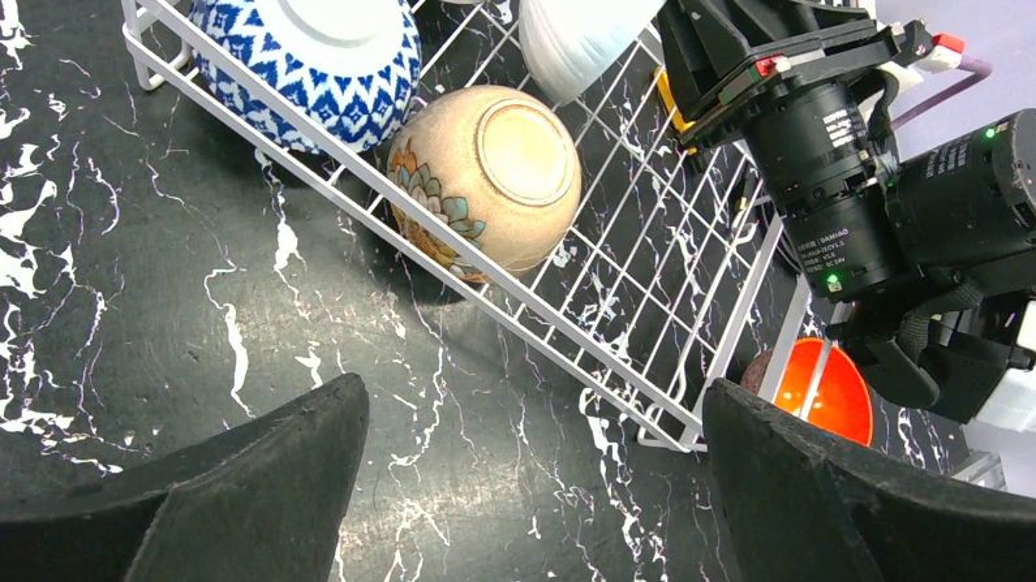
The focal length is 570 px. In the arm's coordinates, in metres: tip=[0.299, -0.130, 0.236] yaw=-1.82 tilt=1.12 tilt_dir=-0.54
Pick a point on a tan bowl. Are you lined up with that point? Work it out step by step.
Tan bowl: at (485, 159)
Spot straight below the gripper: (347, 398)
Gap right in the image ≈ 0.036 m
Gap up in the image ≈ 0.118 m
Image right, in the arm's axes = (cos(yaw), sin(yaw)) = (cos(-1.82), sin(-1.82)) = (-0.247, -0.969)
Image up, in the arm's axes = (-sin(yaw), cos(yaw)) = (0.969, -0.247)
Move = gap right × image right + gap up × image up = 0.036 × (-0.247, -0.969) + 0.118 × (0.969, -0.247) = (0.105, -0.064) m
New position = tip + move = (0.299, -0.130) + (0.105, -0.064) = (0.404, -0.194) m
Length of the move = √(0.105² + (-0.064)²) = 0.123 m
Lined up (within 0.02 m)? 0.123 ≥ 0.02, so no
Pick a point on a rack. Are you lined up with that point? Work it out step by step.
Rack: at (631, 309)
Spot straight below the gripper: (347, 398)
Gap right in the image ≈ 0.215 m
Gap up in the image ≈ 0.074 m
Image right, in the arm's axes = (cos(yaw), sin(yaw)) = (cos(-1.82), sin(-1.82)) = (-0.247, -0.969)
Image up, in the arm's axes = (-sin(yaw), cos(yaw)) = (0.969, -0.247)
Move = gap right × image right + gap up × image up = 0.215 × (-0.247, -0.969) + 0.074 × (0.969, -0.247) = (0.019, -0.227) m
New position = tip + move = (0.299, -0.130) + (0.019, -0.227) = (0.318, -0.357) m
Length of the move = √(0.019² + (-0.227)²) = 0.228 m
Lined up (within 0.02 m)? 0.228 ≥ 0.02, so no
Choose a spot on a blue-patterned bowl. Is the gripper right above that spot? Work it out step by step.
Blue-patterned bowl: at (331, 48)
Spot straight below the gripper: (347, 398)
Gap right in the image ≈ -0.039 m
Gap up in the image ≈ 0.159 m
Image right, in the arm's axes = (cos(yaw), sin(yaw)) = (cos(-1.82), sin(-1.82)) = (-0.247, -0.969)
Image up, in the arm's axes = (-sin(yaw), cos(yaw)) = (0.969, -0.247)
Move = gap right × image right + gap up × image up = -0.039 × (-0.247, -0.969) + 0.159 × (0.969, -0.247) = (0.164, -0.001) m
New position = tip + move = (0.299, -0.130) + (0.164, -0.001) = (0.463, -0.131) m
Length of the move = √(0.164² + (-0.001)²) = 0.164 m
Lined up (within 0.02 m)? 0.164 ≥ 0.02, so no
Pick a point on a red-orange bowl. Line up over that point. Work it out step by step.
Red-orange bowl: at (842, 413)
Spot straight below the gripper: (347, 398)
Gap right in the image ≈ 0.396 m
Gap up in the image ≈ -0.008 m
Image right, in the arm's axes = (cos(yaw), sin(yaw)) = (cos(-1.82), sin(-1.82)) = (-0.247, -0.969)
Image up, in the arm's axes = (-sin(yaw), cos(yaw)) = (0.969, -0.247)
Move = gap right × image right + gap up × image up = 0.396 × (-0.247, -0.969) + (-0.008) × (0.969, -0.247) = (-0.106, -0.382) m
New position = tip + move = (0.299, -0.130) + (-0.106, -0.382) = (0.193, -0.512) m
Length of the move = √((-0.106)² + (-0.382)²) = 0.396 m
Lined up to begin with (within 0.02 m)? 0.396 ≥ 0.02, so no
